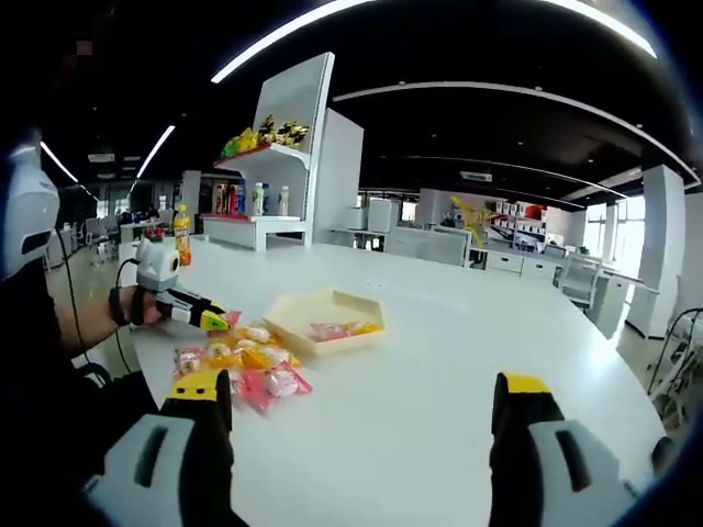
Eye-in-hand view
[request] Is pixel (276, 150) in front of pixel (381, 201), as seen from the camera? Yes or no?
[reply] yes
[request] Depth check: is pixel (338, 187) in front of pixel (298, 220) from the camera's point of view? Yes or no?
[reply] no
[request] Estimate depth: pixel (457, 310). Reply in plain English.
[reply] 53 centimetres.
